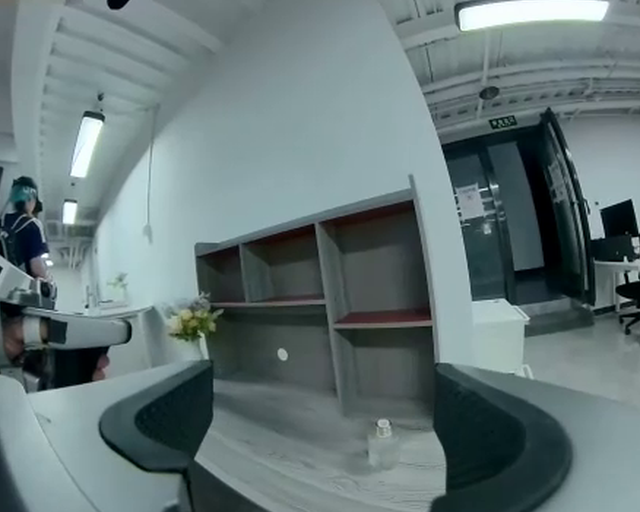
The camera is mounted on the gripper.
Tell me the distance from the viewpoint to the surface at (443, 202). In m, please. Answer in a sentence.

Its depth is about 0.522 meters.

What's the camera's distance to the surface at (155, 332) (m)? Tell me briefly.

About 1.424 meters.

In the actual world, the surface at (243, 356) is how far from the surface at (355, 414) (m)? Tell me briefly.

0.578 meters

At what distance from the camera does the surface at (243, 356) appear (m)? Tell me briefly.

Somewhere near 0.900 meters.

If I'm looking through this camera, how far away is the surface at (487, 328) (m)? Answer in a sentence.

The camera is 0.766 meters from the surface at (487, 328).

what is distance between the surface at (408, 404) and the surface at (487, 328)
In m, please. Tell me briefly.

About 0.523 meters apart.

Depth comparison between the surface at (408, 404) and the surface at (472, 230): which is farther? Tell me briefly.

The surface at (472, 230), I'd say.

